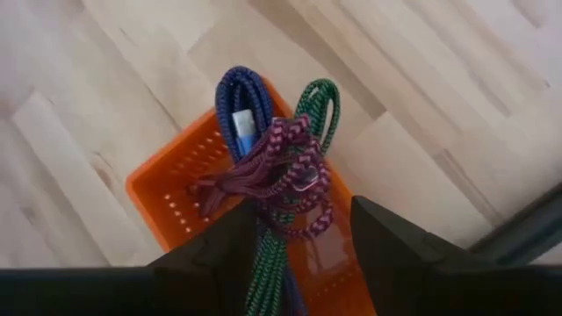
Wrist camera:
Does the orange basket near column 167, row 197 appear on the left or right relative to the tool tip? left
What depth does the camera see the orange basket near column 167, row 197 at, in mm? about 199 millimetres
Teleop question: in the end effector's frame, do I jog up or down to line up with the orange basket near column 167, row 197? down
